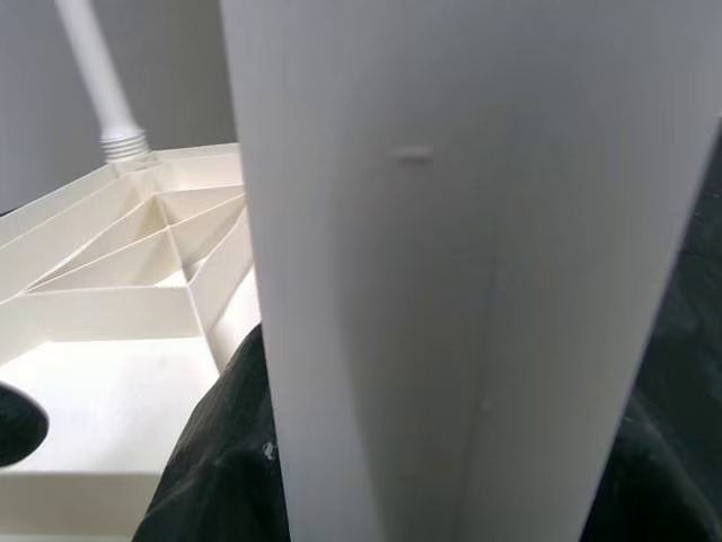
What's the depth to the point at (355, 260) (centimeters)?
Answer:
5.2 cm
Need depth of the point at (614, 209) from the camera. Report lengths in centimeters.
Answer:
4.8 cm
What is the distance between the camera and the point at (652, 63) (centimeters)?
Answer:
4.3 cm
